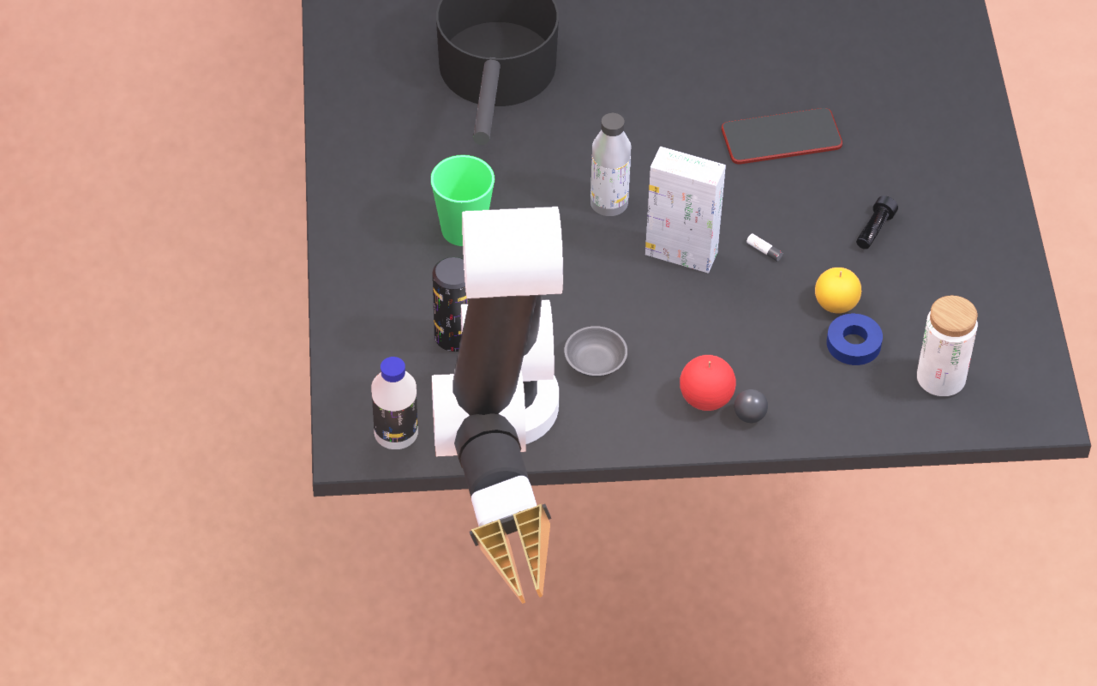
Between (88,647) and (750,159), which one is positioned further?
(88,647)

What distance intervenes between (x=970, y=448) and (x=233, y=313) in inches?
63.06

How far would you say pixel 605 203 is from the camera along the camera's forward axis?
12.206 feet

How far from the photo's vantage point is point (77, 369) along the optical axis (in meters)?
4.61

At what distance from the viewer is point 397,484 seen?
3.47 metres

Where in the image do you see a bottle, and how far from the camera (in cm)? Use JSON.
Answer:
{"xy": [394, 406], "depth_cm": 342.2}

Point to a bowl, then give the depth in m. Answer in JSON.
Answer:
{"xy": [596, 351], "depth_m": 3.589}

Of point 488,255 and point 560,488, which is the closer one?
point 488,255

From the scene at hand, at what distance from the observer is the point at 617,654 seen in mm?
4275

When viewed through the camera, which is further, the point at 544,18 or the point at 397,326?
the point at 544,18

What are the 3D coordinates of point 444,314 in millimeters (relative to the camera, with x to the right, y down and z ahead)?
(-132, -36, 3531)

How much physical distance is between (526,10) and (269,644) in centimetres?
107.4

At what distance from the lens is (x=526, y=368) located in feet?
11.14

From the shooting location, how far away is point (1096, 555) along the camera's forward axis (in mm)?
4402

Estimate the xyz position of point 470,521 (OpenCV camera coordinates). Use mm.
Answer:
(-125, 285, 4427)

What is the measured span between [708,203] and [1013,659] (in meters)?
1.10

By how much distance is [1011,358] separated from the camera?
359.6cm

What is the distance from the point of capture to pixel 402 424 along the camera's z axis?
3453 mm

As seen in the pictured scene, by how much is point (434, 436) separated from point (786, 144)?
68.6 cm
